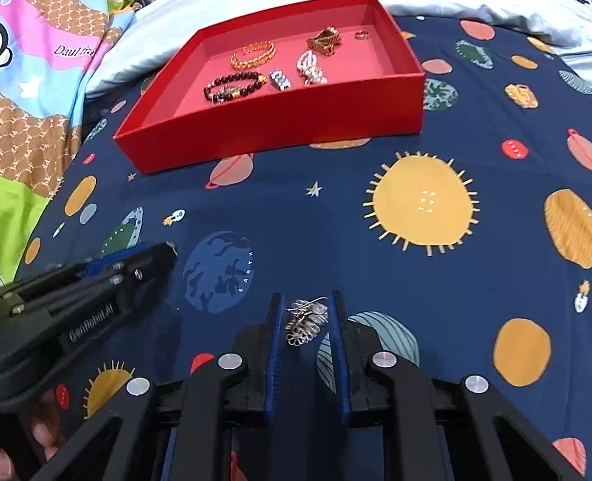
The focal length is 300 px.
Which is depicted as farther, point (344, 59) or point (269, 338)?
point (344, 59)

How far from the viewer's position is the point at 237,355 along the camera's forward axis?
8.2 centimetres

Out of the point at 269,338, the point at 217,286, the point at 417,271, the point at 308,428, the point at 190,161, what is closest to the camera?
the point at 269,338

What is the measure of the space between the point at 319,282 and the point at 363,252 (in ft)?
0.10

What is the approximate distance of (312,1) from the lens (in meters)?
0.29

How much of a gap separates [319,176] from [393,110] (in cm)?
6.7

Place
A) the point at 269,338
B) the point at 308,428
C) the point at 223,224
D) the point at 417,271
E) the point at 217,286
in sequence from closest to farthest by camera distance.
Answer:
the point at 269,338 → the point at 308,428 → the point at 417,271 → the point at 217,286 → the point at 223,224

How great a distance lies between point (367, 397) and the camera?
70mm

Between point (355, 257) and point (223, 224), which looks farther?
point (223, 224)

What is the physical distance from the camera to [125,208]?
235mm

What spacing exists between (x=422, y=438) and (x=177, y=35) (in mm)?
535

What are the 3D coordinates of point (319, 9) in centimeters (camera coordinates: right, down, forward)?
(2.7, -29.0, 29.8)

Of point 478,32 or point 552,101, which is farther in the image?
point 478,32

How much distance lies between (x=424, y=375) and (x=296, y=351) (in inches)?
3.28

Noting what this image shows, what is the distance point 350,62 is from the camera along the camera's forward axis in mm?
265

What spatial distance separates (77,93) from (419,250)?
1.940 ft

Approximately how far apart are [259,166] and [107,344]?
0.17m

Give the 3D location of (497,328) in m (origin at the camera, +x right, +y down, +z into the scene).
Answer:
(0.100, 0.045, 0.122)

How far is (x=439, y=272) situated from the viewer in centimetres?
14.5

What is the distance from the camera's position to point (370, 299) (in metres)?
0.15

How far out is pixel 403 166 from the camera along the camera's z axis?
7.21 inches

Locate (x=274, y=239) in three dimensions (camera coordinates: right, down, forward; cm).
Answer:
(-1.3, -0.1, 18.1)

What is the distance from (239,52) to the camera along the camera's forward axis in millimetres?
341
